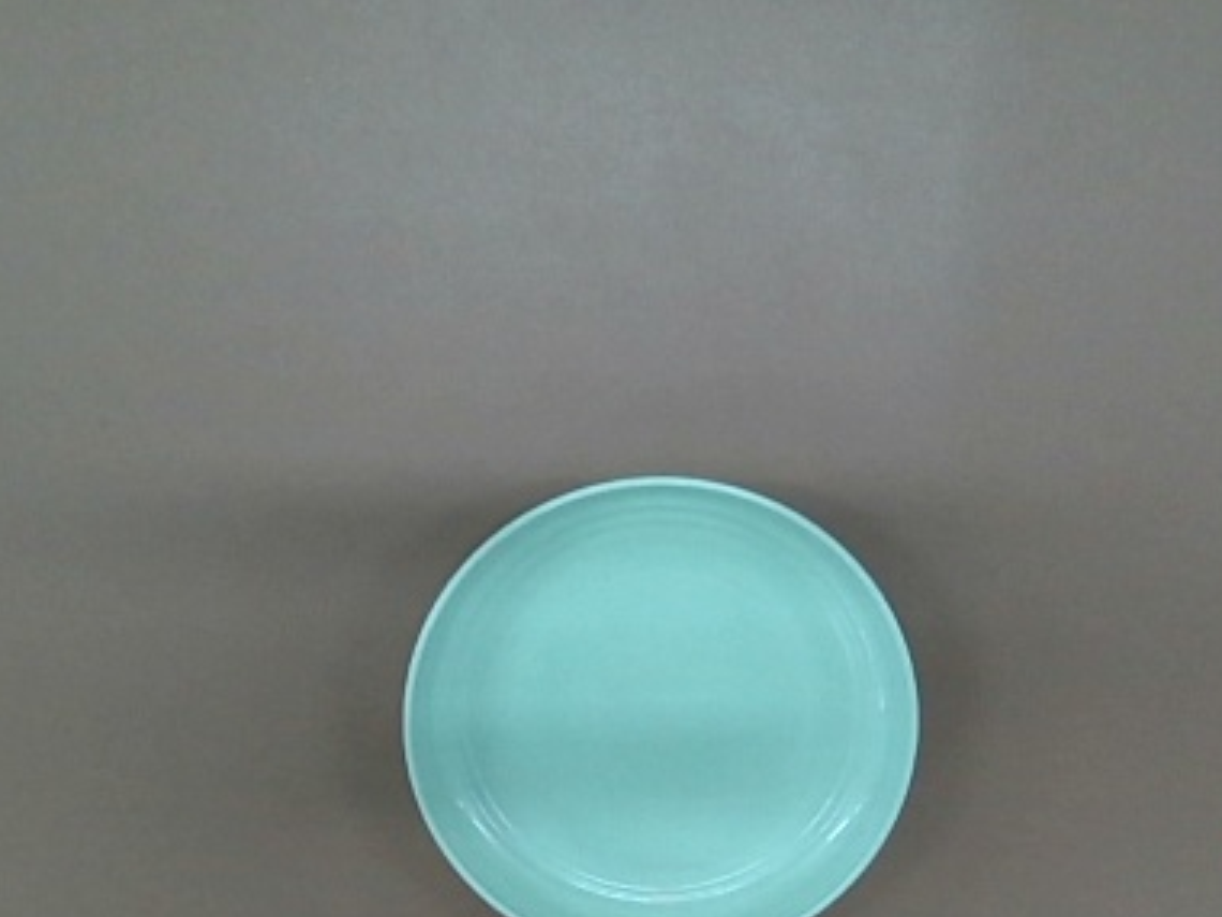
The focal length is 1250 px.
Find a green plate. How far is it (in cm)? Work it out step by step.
Location: (664, 693)
Edge pixels: (406, 720), (914, 720)
Span in pixels = 914 - 406 = 508 px
Actual span: about 19.6 cm
Distance = focal length * actual span / span in pixels = 1250 * 19.6 / 508 = 48.2 cm
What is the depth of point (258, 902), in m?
0.52
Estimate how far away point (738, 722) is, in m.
0.50
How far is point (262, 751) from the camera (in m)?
0.51
